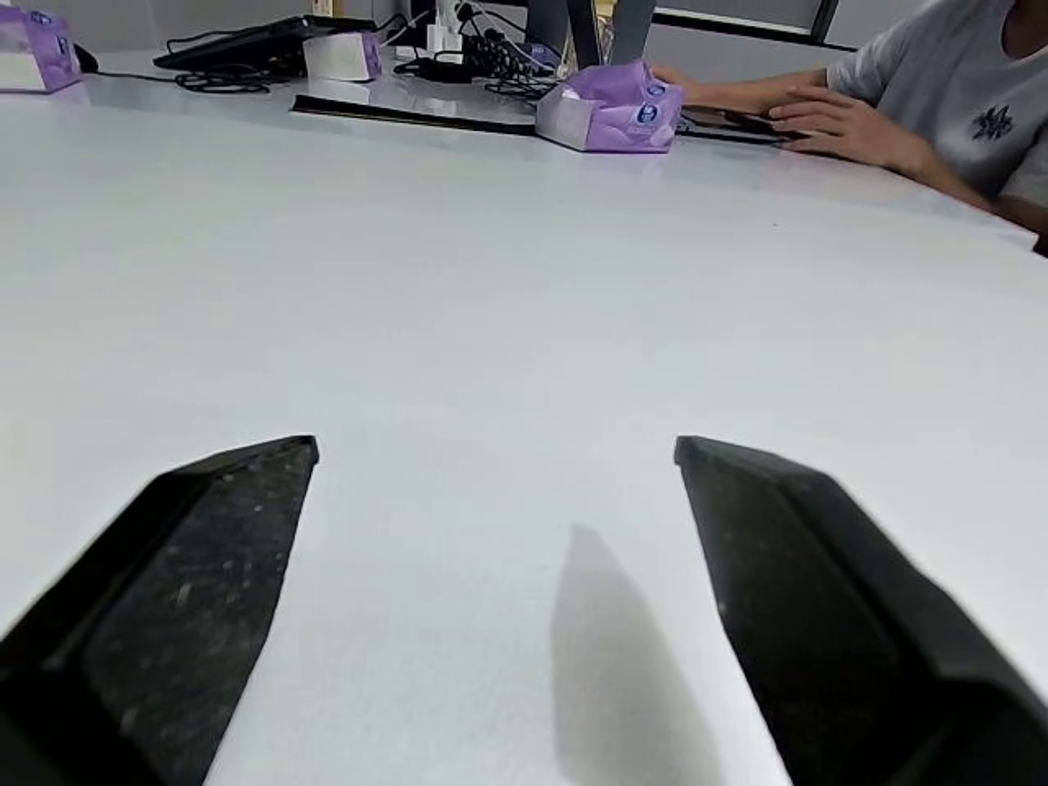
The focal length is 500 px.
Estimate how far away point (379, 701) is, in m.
0.080
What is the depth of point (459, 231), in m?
0.249
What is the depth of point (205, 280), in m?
0.179
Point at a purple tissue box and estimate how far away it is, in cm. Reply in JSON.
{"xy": [609, 107], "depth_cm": 45.1}
